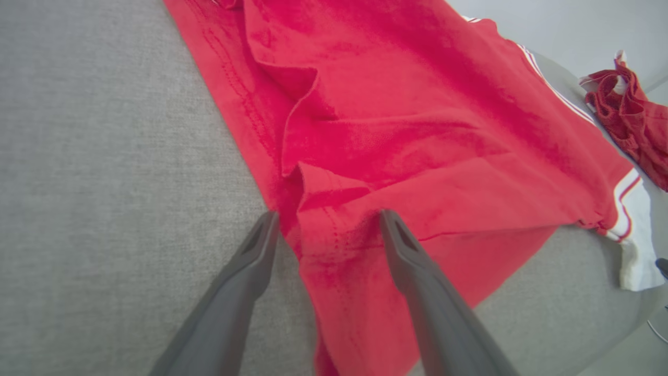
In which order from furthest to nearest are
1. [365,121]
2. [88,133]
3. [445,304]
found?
[365,121] → [88,133] → [445,304]

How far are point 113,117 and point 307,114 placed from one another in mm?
87

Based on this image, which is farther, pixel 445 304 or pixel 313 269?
pixel 313 269

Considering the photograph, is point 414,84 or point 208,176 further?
point 414,84

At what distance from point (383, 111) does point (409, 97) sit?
1.24 inches

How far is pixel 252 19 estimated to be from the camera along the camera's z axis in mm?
151

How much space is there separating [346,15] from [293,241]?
17.4cm

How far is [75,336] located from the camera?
75mm

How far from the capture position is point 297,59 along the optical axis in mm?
159

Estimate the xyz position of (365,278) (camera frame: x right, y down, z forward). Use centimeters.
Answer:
(1.4, 3.6, 11.5)

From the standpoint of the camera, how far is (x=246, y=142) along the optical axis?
123 mm

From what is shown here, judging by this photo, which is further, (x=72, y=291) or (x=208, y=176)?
(x=208, y=176)

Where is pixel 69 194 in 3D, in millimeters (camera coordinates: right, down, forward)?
(-98, -2, 89)

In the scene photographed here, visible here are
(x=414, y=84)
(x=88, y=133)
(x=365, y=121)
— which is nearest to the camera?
(x=88, y=133)

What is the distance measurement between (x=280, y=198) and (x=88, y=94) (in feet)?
0.317

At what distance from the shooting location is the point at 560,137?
0.211 metres

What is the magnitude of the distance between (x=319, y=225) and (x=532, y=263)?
0.159 metres

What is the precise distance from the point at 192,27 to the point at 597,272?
34.4 cm

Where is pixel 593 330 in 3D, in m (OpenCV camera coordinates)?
(0.192, 0.098, 0.179)

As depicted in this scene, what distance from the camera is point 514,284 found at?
15.8 centimetres

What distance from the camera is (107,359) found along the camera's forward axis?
7.7 cm

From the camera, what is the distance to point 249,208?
0.365ft

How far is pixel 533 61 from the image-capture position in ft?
1.075
